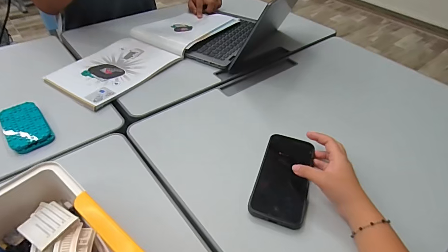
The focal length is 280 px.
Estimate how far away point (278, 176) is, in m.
0.46
